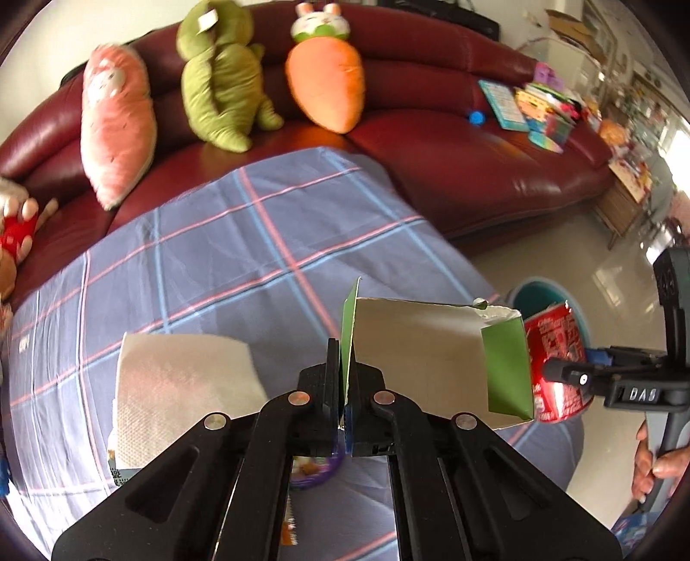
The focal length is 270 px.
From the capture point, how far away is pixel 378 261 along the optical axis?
324mm

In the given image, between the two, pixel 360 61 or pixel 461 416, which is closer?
pixel 461 416

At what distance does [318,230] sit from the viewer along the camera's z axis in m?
0.353

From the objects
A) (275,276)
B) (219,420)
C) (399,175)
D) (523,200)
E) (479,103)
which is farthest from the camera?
(479,103)

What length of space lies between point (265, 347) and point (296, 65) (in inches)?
30.47

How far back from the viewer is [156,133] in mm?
567

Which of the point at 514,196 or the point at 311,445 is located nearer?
the point at 311,445

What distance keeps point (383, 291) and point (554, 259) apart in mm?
1253

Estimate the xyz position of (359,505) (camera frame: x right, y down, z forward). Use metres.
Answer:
(0.020, 0.199, 0.172)

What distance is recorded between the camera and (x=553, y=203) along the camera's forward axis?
27.26 inches

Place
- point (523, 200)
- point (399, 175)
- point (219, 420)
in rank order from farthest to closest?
1. point (523, 200)
2. point (399, 175)
3. point (219, 420)

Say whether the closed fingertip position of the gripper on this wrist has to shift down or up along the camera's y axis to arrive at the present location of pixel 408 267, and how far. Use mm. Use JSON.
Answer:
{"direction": "up", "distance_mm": 51}

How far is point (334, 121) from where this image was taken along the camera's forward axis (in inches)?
27.11

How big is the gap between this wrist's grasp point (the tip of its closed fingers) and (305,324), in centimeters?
14.9

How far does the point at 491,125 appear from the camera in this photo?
2.983 ft

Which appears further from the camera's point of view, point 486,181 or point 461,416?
point 486,181

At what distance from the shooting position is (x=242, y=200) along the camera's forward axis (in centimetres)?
39.3

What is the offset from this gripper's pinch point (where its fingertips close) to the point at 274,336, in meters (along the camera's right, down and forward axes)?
(-0.065, 0.023, 0.137)

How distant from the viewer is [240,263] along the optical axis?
0.320m

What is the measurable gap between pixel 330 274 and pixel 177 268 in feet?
0.684

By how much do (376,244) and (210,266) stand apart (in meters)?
0.219

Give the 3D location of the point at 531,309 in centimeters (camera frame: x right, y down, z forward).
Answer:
(40.2, 5.9, 44.0)

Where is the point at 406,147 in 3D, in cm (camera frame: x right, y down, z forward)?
(18.9, -36.1, 63.8)

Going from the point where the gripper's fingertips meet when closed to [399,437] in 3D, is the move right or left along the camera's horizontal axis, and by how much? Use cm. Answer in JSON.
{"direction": "right", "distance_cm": 1.7}

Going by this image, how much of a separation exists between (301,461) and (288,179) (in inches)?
16.00

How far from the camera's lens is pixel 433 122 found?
77.2 centimetres

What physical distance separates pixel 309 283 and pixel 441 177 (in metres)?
0.465
